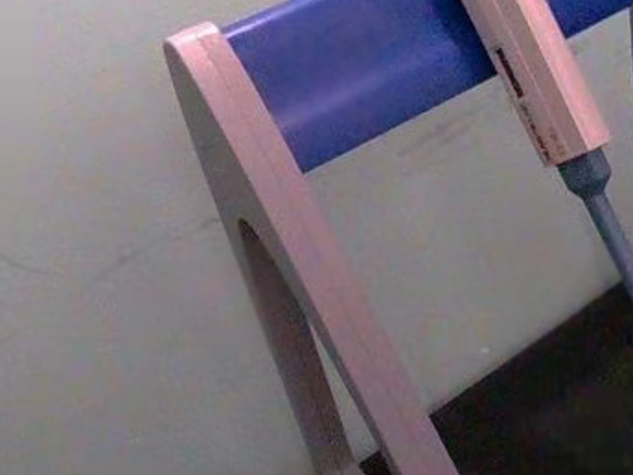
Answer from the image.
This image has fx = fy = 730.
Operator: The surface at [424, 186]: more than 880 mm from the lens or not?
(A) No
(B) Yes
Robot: (A) No
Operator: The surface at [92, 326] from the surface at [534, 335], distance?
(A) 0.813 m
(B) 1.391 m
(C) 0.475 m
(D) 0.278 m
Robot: (D) 0.278 m
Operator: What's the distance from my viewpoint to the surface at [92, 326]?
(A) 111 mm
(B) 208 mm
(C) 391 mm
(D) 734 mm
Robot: (C) 391 mm
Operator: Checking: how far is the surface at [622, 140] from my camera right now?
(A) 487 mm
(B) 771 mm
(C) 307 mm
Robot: (A) 487 mm
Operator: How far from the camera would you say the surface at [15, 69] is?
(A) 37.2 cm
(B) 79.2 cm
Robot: (A) 37.2 cm
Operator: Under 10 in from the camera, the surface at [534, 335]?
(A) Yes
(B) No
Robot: (B) No
